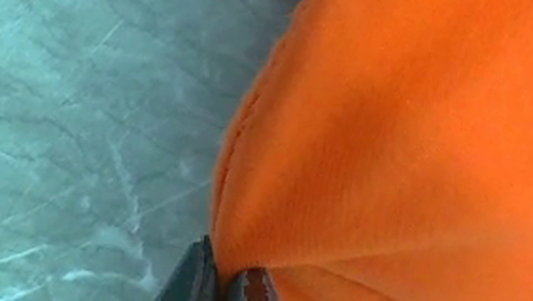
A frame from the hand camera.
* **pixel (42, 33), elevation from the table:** 0.000 m
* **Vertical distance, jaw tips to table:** 0.041 m
